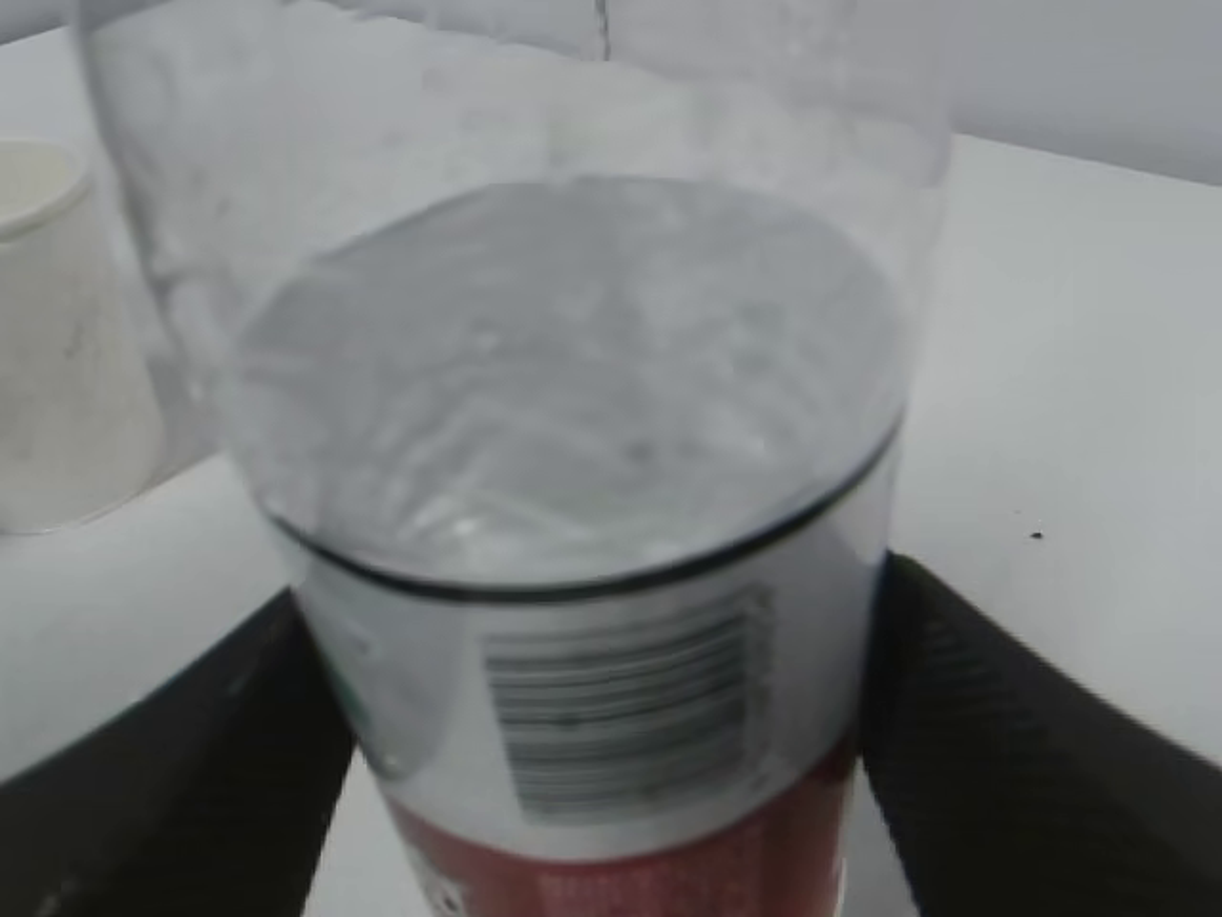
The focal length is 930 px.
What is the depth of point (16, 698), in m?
0.209
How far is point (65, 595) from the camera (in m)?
0.232
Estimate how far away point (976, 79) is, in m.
0.427
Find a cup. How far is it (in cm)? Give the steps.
Pixel: (79, 405)
Endpoints: (81, 155), (81, 518)
Apparent size = 518 - 155 = 363 px
Physical size: about 9.2 cm
Depth = focal length * physical size / apparent size = 930 * 9.2 / 363 = 23.6 cm
